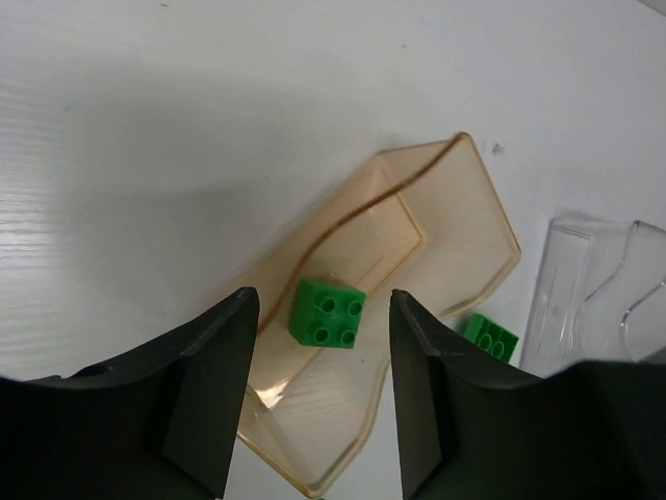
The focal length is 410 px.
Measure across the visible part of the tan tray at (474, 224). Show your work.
Real size ~ 23.3 cm
Edge pixels: (240, 434), (477, 151)
Size in the image = sqrt((477 - 240)**2 + (434 - 151)**2) = 369 px
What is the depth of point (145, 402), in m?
0.066
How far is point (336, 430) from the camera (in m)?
0.254
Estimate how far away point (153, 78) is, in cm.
17.6
